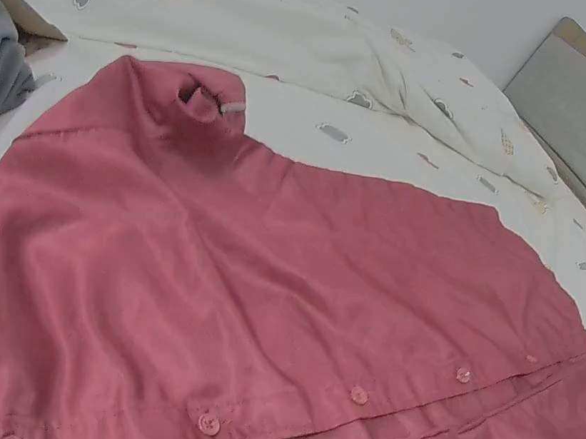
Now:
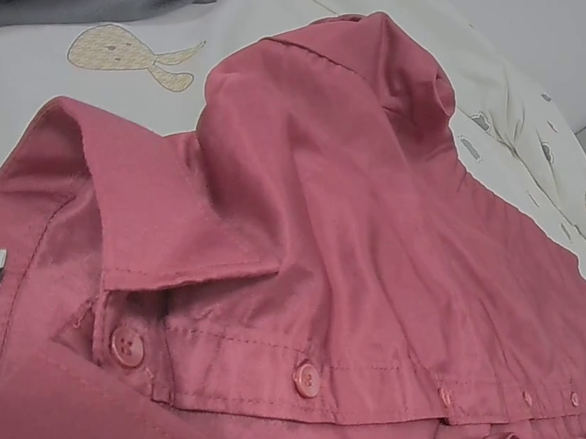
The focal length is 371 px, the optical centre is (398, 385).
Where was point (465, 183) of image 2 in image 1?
[290, 176]
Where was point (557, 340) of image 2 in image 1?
[439, 310]
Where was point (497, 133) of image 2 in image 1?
[382, 105]
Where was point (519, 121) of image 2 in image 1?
[402, 87]
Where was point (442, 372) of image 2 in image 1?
[209, 396]
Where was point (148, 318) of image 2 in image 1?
out of view
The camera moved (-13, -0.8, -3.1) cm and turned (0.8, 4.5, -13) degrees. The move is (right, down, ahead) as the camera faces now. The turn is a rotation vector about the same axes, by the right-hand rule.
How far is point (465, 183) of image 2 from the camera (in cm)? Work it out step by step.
Match in image 1: (290, 176)
Lens distortion: too large to triangulate
Depth ~ 30.8 cm
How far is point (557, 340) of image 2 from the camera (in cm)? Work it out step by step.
Match in image 1: (439, 310)
Lens distortion: too large to triangulate
Depth ~ 33.8 cm
